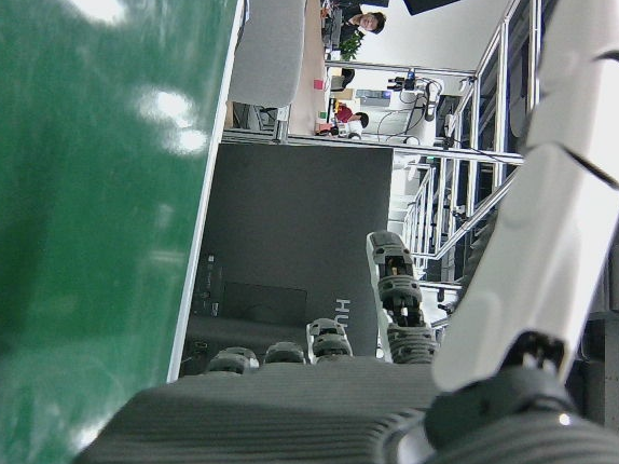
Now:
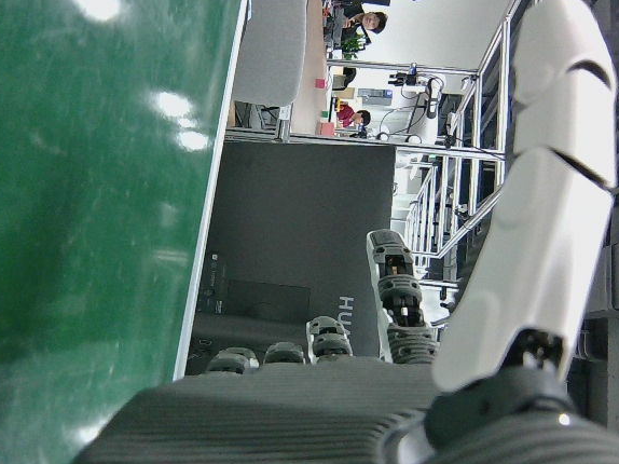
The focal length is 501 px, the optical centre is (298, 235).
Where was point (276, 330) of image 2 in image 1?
[274, 332]
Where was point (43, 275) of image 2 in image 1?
[35, 276]
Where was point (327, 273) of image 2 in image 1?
[324, 274]
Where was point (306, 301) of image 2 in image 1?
[304, 303]
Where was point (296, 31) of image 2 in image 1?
[294, 32]
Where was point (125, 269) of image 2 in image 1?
[119, 270]
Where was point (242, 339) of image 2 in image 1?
[238, 341]
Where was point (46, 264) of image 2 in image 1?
[38, 265]
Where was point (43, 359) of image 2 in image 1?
[35, 361]
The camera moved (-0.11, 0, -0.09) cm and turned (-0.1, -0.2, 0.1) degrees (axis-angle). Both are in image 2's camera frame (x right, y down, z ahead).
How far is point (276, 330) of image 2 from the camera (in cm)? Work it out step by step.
Match in image 1: (274, 332)
Lens distortion: small
With the camera's turn undone = (274, 332) rotated by (0.1, 0.2, -0.1) degrees = (276, 331)
Disparity in y = 331 - 330 = 1 px, too small to triangulate
Depth: about 62.4 cm
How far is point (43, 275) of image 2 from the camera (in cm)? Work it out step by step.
Match in image 1: (35, 276)
Lens distortion: small
With the camera's turn undone = (35, 276) rotated by (0.1, 0.2, -0.1) degrees = (37, 276)
Disparity in x = 37 - 43 = -6 px, too small to triangulate
Depth: about 13.5 cm
